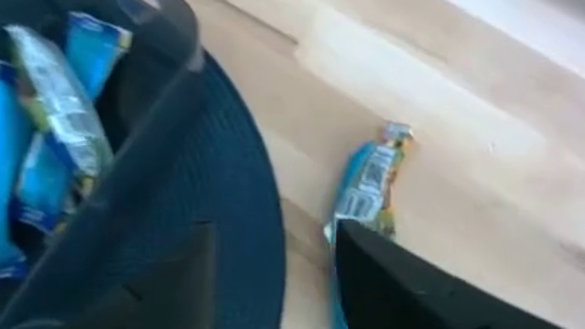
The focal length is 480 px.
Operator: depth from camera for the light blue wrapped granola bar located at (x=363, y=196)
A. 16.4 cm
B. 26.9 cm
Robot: B. 26.9 cm
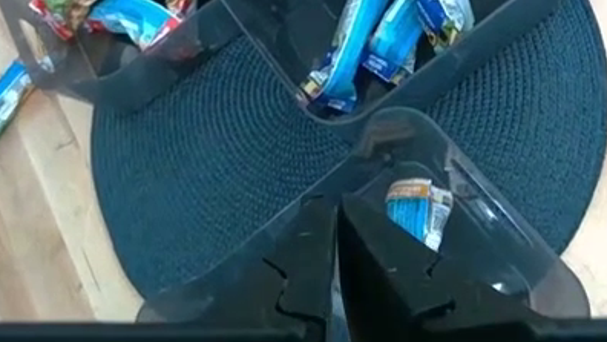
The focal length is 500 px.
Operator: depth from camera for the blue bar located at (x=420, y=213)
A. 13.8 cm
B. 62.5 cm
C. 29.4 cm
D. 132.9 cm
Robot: C. 29.4 cm
